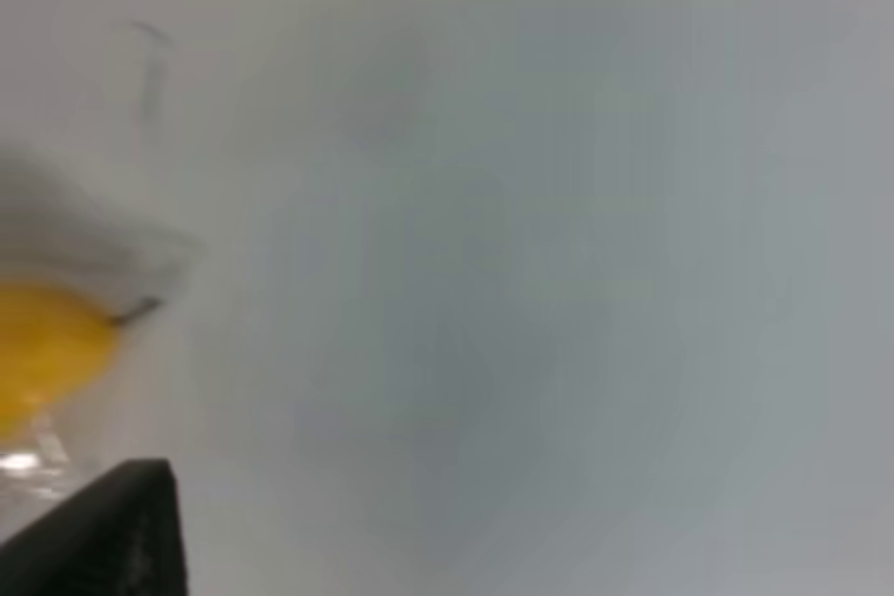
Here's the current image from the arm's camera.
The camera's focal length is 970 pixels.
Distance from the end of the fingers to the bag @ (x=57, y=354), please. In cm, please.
about 29.4 cm

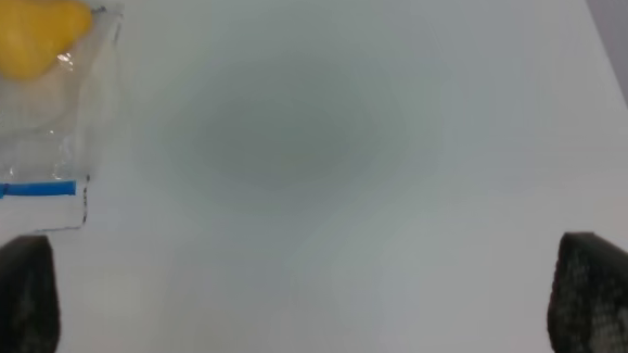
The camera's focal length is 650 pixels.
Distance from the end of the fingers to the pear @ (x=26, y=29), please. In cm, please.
about 42.5 cm

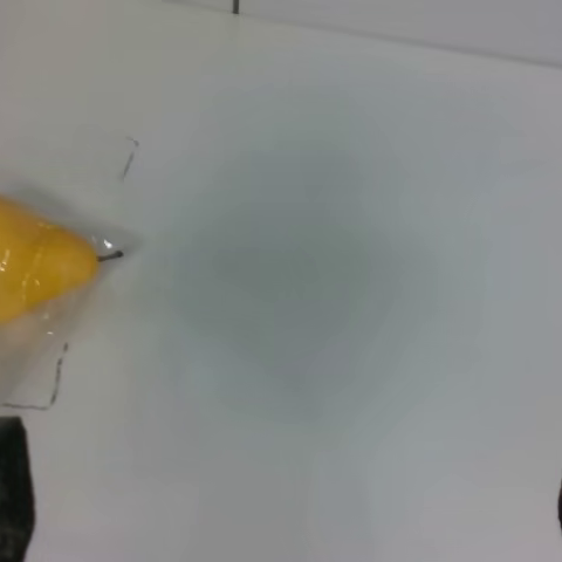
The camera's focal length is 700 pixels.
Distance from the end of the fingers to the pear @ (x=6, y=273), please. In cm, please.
about 33.8 cm

